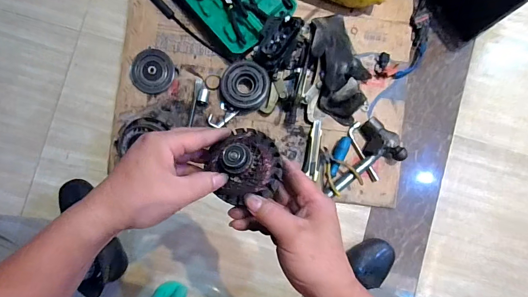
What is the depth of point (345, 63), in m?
0.72
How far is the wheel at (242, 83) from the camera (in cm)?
75.8
